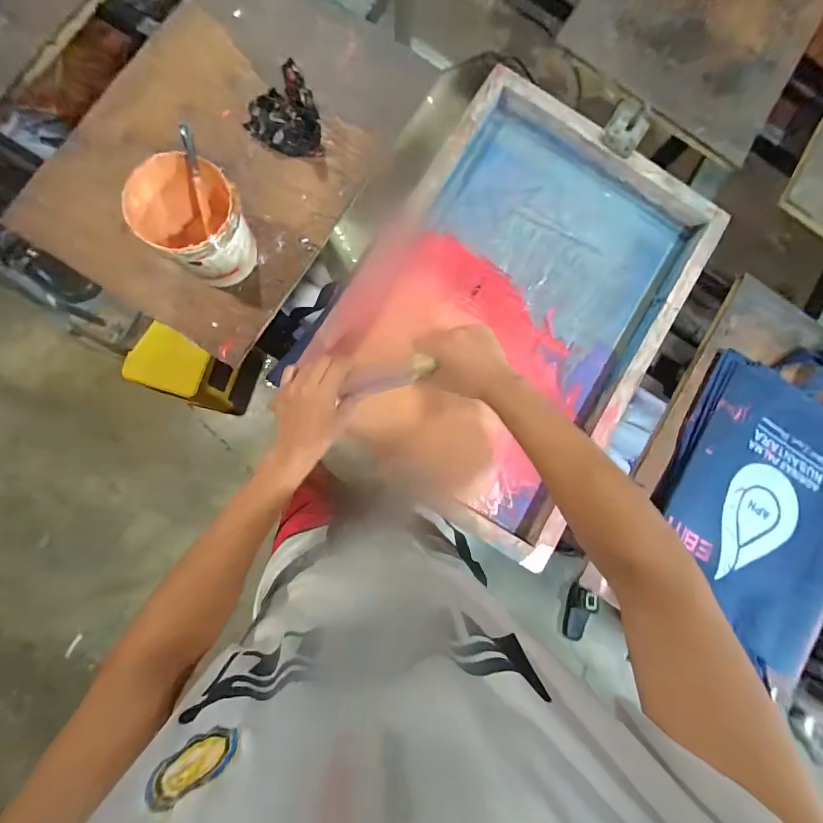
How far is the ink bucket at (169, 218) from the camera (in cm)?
50.9
